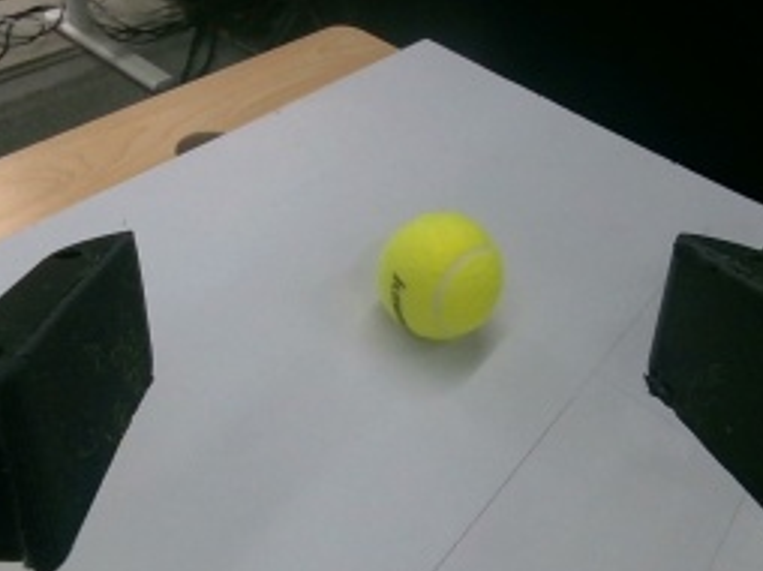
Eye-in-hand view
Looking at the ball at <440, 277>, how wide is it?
About 64 mm
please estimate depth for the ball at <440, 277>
About 320 mm
